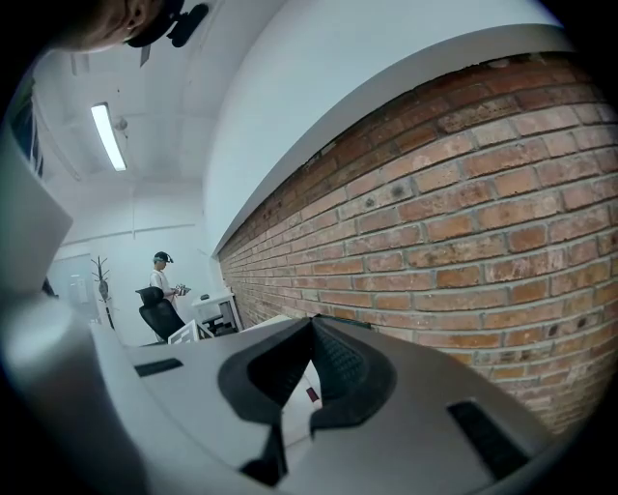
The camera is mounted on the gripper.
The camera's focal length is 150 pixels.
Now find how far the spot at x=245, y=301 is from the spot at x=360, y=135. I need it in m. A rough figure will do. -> 1.74 meters or so.
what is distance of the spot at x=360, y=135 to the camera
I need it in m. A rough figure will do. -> About 0.37 meters from the camera.
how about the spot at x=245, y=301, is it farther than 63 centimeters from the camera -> Yes.
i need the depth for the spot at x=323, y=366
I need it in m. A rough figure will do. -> Estimated at 0.08 meters.
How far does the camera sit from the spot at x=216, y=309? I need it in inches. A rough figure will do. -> That's 93 inches.
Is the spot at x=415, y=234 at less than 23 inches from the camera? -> Yes.
